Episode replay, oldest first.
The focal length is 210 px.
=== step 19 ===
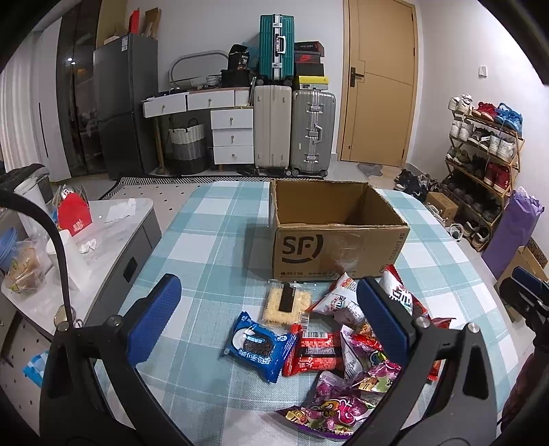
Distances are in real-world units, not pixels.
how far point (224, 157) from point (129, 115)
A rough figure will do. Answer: 1.2 meters.
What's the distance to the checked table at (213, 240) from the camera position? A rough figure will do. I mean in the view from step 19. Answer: 0.5 meters.
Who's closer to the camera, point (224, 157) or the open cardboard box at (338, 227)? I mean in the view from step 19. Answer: The open cardboard box at (338, 227).
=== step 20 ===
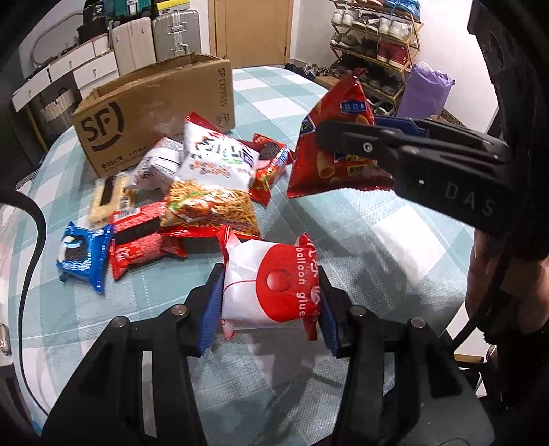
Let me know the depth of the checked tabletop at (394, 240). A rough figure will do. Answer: 0.2 meters.
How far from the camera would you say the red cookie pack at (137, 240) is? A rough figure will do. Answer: 0.2 meters.
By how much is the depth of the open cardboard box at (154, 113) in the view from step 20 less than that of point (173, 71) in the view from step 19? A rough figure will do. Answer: 1.6 meters.
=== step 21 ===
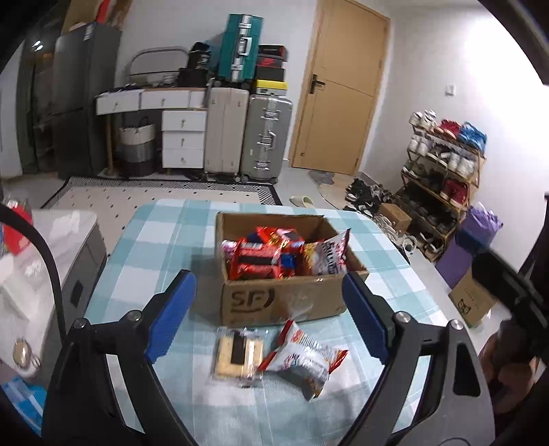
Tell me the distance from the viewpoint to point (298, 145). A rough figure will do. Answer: 2.6 meters.
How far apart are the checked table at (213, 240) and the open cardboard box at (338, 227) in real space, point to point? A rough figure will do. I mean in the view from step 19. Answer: 0.3 meters.
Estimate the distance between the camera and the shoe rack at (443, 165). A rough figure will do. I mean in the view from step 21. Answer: 1.4 meters.
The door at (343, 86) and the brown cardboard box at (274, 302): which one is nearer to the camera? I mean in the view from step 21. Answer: The brown cardboard box.
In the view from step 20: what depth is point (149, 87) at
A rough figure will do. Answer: 0.2 meters.
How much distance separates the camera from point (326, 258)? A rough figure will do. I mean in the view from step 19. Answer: 0.3 meters.
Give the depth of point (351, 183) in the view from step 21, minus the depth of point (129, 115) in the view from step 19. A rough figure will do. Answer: 1.0 meters.
